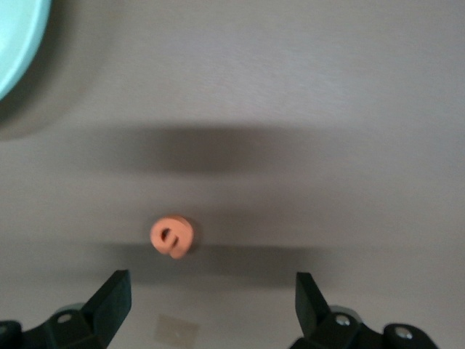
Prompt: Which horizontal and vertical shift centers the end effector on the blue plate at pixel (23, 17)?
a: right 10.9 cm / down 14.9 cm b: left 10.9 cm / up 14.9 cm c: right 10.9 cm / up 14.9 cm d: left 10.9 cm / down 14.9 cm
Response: b

